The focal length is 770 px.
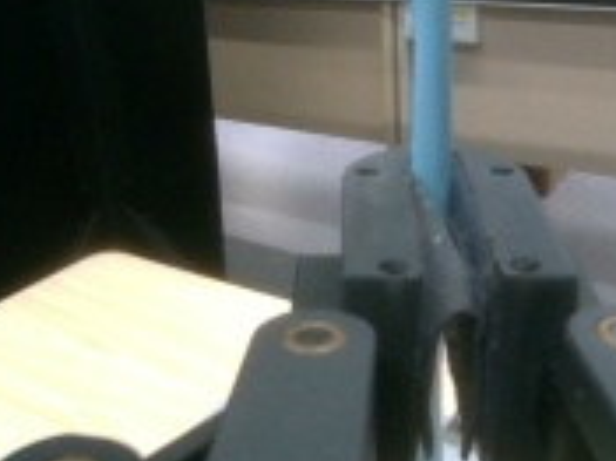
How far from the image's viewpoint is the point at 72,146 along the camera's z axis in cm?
156.8

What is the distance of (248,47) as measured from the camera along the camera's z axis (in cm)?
197.5

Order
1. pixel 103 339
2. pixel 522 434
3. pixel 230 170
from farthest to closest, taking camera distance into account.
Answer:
1. pixel 230 170
2. pixel 103 339
3. pixel 522 434

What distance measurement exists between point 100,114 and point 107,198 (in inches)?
6.89

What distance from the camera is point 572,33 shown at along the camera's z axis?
1506 millimetres

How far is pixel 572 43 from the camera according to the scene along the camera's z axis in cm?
151.5

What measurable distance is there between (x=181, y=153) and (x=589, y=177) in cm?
148.6

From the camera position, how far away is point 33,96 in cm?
149.7

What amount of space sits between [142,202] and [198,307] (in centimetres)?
102.4

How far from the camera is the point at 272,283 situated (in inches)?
79.08

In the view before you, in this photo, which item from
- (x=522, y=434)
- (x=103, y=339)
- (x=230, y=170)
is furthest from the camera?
(x=230, y=170)

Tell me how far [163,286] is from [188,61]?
82.1 centimetres

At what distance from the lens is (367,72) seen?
5.917 feet

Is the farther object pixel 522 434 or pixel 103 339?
pixel 103 339

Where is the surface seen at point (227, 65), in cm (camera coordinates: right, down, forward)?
(-21.4, -44.6, 204.2)

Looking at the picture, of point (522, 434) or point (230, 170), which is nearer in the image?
point (522, 434)

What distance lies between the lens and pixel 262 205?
2.460m

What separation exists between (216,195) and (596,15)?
82.7 centimetres

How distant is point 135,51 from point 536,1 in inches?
29.71

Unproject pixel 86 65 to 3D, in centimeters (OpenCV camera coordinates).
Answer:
(-41.8, -31.6, 145.9)

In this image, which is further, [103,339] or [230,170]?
[230,170]

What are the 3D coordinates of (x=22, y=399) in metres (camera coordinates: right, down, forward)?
(-0.176, 0.104, 0.499)

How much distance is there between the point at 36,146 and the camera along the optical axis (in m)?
1.528
